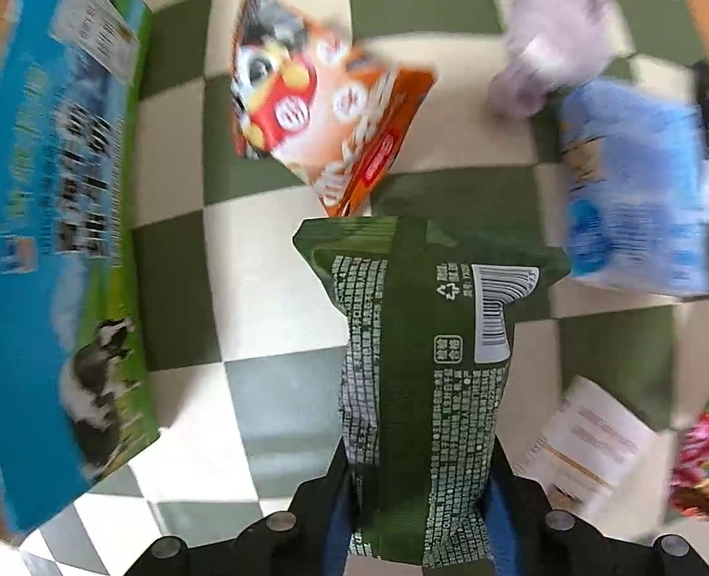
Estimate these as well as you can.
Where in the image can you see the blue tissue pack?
column 631, row 191
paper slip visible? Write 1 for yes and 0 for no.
1
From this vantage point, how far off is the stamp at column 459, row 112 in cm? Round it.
I can't find the stamp in this picture.
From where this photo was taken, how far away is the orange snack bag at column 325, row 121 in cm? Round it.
Approximately 12 centimeters.
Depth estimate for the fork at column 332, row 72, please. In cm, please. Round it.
This photo doesn't show any fork.
